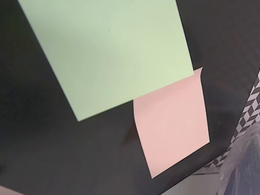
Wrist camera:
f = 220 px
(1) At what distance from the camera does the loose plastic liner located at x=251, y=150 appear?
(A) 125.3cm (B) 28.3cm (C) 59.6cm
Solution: (B)
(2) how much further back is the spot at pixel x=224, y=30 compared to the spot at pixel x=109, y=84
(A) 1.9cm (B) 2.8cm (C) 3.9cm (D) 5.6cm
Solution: (C)
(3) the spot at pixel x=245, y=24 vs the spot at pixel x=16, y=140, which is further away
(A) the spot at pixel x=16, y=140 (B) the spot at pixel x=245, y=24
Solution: (B)
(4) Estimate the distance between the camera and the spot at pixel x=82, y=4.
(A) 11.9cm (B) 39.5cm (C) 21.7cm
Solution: (A)
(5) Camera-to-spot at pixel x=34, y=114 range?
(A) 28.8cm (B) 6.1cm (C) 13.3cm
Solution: (C)
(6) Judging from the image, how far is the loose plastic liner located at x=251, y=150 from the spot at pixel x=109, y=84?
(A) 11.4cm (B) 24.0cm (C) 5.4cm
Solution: (B)
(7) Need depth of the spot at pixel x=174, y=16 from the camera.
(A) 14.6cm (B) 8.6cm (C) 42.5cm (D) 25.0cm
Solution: (A)
